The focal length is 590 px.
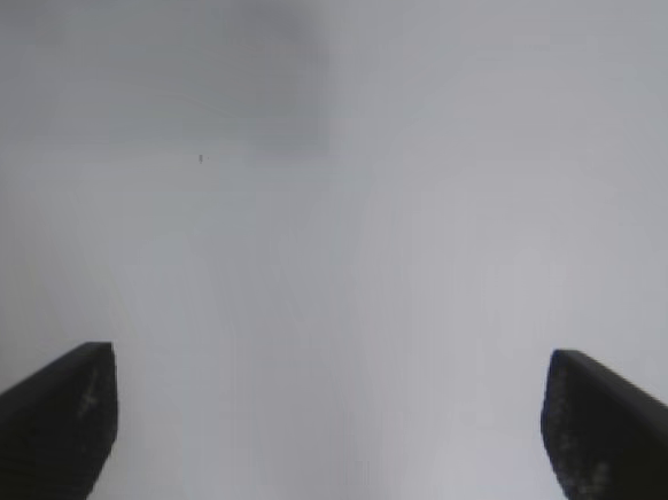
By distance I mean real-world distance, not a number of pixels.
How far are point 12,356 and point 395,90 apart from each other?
21.3cm

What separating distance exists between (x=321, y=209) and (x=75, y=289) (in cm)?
11.8

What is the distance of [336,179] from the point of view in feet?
0.848

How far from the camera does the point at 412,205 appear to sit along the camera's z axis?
0.856ft

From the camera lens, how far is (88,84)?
25.0 centimetres

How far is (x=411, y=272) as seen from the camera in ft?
0.879

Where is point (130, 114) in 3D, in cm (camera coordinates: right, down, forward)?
(-8.7, -5.9, 25.3)

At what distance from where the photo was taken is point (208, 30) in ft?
0.806

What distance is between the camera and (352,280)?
26.8 centimetres

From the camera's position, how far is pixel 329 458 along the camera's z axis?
28.9 centimetres

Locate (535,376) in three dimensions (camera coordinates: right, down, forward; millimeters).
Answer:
(94, 59, 279)

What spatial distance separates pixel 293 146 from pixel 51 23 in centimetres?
11.2

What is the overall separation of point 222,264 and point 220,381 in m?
0.057

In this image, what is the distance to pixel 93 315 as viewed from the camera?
0.272 m

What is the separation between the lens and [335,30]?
0.246 meters

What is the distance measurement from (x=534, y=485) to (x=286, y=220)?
177mm

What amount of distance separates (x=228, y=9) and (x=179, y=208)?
0.286ft

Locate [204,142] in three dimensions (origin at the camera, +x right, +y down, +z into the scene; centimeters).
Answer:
(-5.6, -4.7, 25.5)
